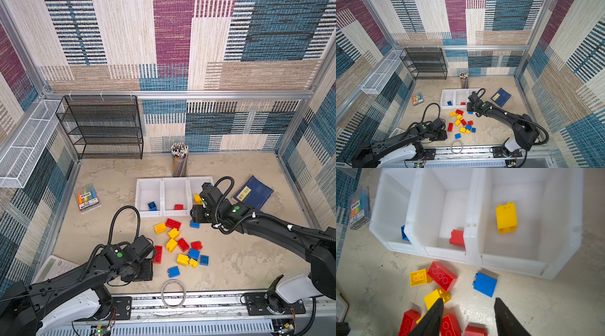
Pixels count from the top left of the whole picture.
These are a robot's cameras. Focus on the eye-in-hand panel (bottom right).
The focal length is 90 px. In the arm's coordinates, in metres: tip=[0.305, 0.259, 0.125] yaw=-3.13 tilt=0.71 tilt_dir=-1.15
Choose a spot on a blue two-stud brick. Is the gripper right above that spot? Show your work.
Blue two-stud brick: pixel (485, 284)
Spot straight below the gripper: (484, 287)
Gap right in the image ≈ 0.002 m
Gap up in the image ≈ 0.005 m
Image right, in the arm's axes = (cos(yaw), sin(yaw)) = (cos(-3.13), sin(-3.13)) = (-1.000, -0.012)
Image up, in the arm's axes = (-sin(yaw), cos(yaw)) = (0.012, -1.000)
Move = gap right * image right + gap up * image up = 0.002 * (-1.000, -0.012) + 0.005 * (0.012, -1.000) = (-0.002, -0.005) m
Goal = tip + move = (0.305, 0.259) + (-0.002, -0.005) = (0.303, 0.254) m
Length of the move = sqrt((-0.002)^2 + (-0.005)^2) = 0.005 m
Lined up (within 0.02 m)? 0.005 < 0.02, so yes
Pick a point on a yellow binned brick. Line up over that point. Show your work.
Yellow binned brick: pixel (506, 218)
Spot straight below the gripper: (484, 287)
Gap right in the image ≈ 0.046 m
Gap up in the image ≈ 0.113 m
Image right, in the arm's axes = (cos(yaw), sin(yaw)) = (cos(-3.13), sin(-3.13)) = (-1.000, -0.012)
Image up, in the arm's axes = (-sin(yaw), cos(yaw)) = (0.012, -1.000)
Move = gap right * image right + gap up * image up = 0.046 * (-1.000, -0.012) + 0.113 * (0.012, -1.000) = (-0.045, -0.114) m
Goal = tip + move = (0.305, 0.259) + (-0.045, -0.114) = (0.260, 0.145) m
Length of the move = sqrt((-0.045)^2 + (-0.114)^2) = 0.123 m
Lined up to begin with (within 0.02 m)? 0.123 >= 0.02, so no
